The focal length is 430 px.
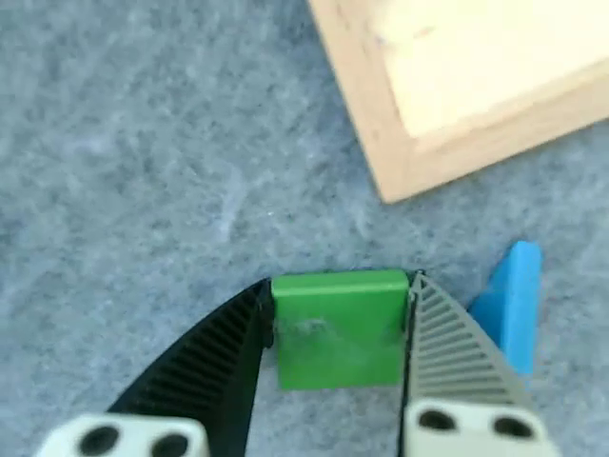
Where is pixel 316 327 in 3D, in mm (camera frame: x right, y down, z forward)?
(3, 27, 117)

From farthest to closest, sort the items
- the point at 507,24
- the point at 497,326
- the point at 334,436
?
the point at 334,436, the point at 497,326, the point at 507,24

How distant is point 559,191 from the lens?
0.110 metres

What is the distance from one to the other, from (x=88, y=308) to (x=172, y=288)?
0.95 inches

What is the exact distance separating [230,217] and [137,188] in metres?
0.023

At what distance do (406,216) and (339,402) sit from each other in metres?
0.070

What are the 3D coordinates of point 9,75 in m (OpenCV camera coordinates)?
(-0.061, -0.032, 0.089)

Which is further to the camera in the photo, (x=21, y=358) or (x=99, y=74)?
(x=21, y=358)

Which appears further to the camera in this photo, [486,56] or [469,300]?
[469,300]

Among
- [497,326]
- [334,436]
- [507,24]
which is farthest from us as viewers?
[334,436]

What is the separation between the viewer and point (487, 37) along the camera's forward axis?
0.290ft

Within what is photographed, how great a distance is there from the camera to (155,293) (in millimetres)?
118

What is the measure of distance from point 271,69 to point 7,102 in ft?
0.187

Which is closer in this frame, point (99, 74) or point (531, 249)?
point (99, 74)

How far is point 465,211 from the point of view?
4.39 inches

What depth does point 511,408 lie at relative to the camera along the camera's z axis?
2.93 inches

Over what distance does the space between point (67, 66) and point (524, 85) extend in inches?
3.80

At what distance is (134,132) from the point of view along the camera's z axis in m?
0.096

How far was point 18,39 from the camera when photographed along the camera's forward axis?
86mm

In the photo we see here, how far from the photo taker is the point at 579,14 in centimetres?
8.7

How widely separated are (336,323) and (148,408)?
53 millimetres

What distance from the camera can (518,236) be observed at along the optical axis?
0.380 feet

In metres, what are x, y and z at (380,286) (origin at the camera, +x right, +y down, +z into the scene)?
(0.020, 0.015, 0.111)
